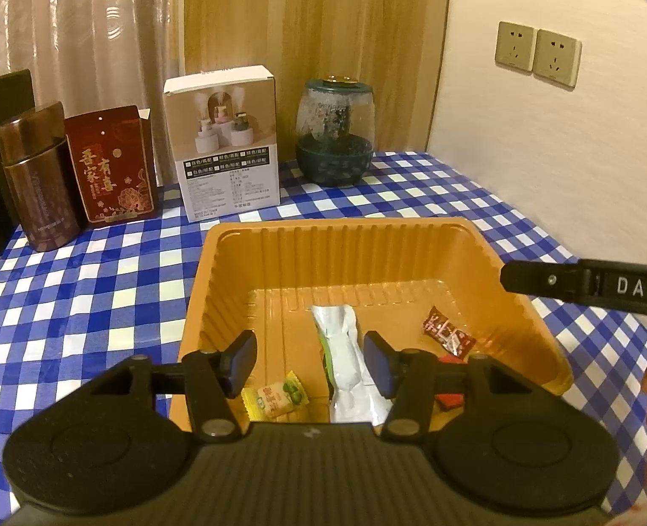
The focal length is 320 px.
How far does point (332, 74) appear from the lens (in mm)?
482

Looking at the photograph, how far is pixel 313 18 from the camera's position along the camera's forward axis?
403 millimetres

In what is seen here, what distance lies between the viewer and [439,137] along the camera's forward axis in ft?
2.070

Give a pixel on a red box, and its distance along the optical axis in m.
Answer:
(112, 166), 0.330 m

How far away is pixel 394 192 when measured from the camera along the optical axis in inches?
19.66

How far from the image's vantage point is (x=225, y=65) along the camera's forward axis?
401 millimetres

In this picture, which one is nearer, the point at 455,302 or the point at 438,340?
the point at 438,340

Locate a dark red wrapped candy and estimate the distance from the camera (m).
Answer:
(447, 331), 0.267 m

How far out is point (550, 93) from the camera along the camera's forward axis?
1.178ft

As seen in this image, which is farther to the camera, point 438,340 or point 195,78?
point 195,78

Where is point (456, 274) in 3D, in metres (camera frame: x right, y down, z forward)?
(0.143, 0.012, 0.317)

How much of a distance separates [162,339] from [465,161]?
618 mm

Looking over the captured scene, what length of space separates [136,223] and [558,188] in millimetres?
657

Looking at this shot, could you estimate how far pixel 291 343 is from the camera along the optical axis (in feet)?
0.881

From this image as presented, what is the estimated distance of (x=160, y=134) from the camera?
44.3 centimetres

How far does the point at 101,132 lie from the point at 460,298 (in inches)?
18.26

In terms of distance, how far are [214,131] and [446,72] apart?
0.511 m

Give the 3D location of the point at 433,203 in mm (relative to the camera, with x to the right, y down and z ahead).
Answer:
(179, -96, 484)

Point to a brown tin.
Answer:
[36, 179]

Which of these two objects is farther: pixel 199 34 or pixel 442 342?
pixel 199 34

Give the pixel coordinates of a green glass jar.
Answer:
[335, 132]

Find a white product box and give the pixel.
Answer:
[227, 145]

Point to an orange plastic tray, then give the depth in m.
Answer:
(354, 247), 0.308 m
